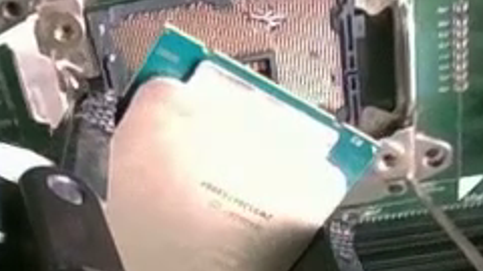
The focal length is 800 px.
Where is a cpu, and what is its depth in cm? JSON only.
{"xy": [232, 191], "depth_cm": 14.5}
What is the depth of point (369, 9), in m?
0.18
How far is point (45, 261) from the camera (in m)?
0.10
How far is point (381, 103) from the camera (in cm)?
19.1
